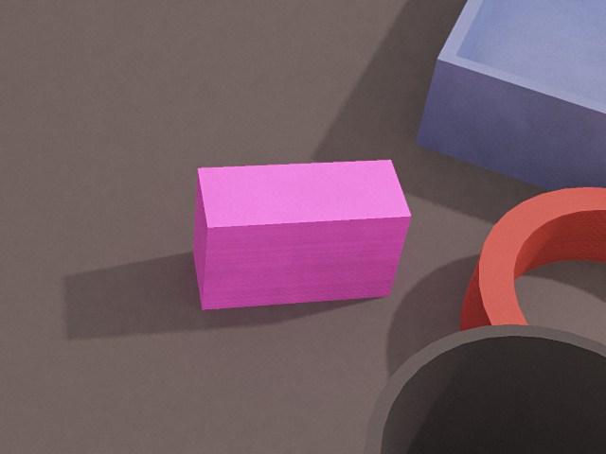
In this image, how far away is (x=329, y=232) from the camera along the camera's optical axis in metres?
0.287

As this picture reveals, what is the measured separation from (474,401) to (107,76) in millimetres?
216

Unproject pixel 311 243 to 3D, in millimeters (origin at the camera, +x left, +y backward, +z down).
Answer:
(-2, -289, 5)

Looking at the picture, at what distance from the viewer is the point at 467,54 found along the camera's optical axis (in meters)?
0.386

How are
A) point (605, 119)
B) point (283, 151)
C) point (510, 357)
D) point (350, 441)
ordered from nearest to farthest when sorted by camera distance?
point (510, 357)
point (350, 441)
point (605, 119)
point (283, 151)

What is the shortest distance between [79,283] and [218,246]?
1.98 inches

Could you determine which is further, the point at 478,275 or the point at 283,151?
the point at 283,151

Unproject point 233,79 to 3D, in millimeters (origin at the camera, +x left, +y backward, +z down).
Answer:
(27, -382, -56)

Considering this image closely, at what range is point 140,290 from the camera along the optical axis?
304 mm

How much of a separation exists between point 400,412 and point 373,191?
10.8 centimetres

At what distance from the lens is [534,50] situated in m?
0.414

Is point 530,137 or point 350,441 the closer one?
point 350,441

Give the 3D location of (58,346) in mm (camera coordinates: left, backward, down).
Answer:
(70, -287, 34)

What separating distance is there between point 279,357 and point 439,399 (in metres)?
0.091

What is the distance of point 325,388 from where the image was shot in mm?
287

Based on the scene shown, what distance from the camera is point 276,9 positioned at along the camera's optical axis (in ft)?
1.371

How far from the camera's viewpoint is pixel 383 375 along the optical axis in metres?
0.293

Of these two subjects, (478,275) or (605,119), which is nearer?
(478,275)

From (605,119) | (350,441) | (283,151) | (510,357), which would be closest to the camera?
(510,357)

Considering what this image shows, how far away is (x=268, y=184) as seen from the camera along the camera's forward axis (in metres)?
0.291

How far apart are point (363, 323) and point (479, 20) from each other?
14.4 cm

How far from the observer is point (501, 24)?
42.5 centimetres

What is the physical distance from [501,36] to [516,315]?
0.567ft
